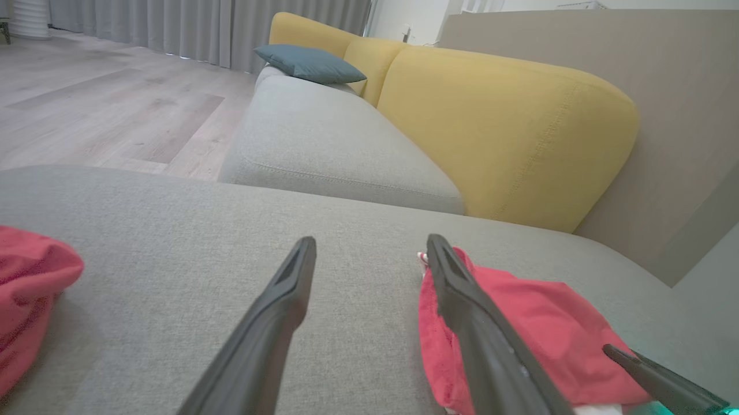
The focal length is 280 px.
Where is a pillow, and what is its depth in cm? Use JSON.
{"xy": [309, 64], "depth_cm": 145.1}
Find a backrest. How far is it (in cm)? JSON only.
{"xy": [524, 125], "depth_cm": 62.4}
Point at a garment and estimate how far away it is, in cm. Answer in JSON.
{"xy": [563, 329], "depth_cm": 23.3}
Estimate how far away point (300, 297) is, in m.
0.081
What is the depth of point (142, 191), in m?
0.305
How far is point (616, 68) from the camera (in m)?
0.737
